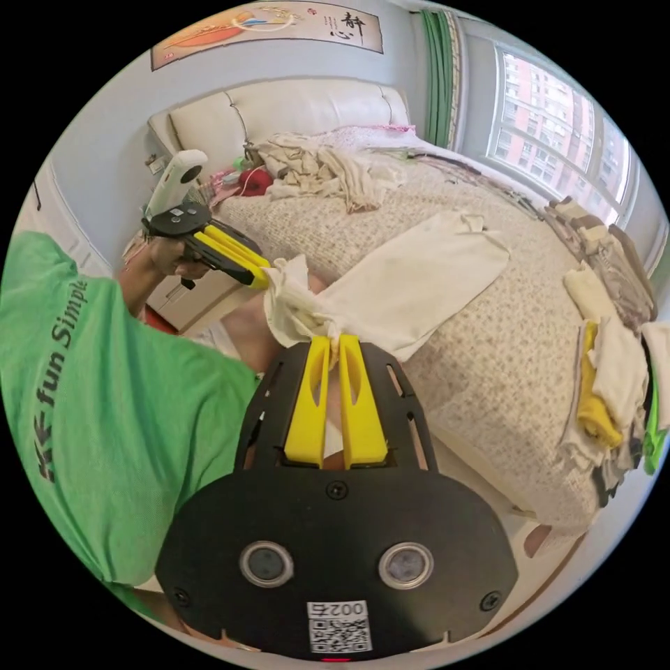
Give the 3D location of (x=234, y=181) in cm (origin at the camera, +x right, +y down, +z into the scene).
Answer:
(-48.5, -75.4, 66.7)

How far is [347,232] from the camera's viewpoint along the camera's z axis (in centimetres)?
46.3

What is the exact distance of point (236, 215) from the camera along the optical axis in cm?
64.0

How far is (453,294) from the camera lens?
13.22 inches

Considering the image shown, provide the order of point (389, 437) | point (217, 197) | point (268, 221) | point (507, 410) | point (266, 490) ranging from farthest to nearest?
point (217, 197)
point (268, 221)
point (507, 410)
point (389, 437)
point (266, 490)

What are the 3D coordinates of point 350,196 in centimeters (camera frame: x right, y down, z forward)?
(4.1, -44.2, 50.6)

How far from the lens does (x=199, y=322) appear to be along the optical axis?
1.097m

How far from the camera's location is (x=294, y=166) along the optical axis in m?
0.555

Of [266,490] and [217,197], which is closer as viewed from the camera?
[266,490]

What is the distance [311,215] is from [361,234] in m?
0.180

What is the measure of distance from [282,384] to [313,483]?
0.045m

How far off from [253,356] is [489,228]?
810 mm

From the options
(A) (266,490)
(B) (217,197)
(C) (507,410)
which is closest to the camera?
(A) (266,490)

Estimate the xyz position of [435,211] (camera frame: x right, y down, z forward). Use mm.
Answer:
(324, -426, 518)

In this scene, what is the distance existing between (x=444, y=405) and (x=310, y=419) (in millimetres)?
392

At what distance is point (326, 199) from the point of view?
533 mm

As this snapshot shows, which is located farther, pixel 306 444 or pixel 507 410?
pixel 507 410

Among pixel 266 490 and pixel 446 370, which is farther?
pixel 446 370

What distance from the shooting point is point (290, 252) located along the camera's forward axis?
523 millimetres

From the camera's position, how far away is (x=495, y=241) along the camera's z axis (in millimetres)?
394

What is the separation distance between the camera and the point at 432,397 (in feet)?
1.264

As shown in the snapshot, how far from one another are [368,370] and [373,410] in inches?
0.85
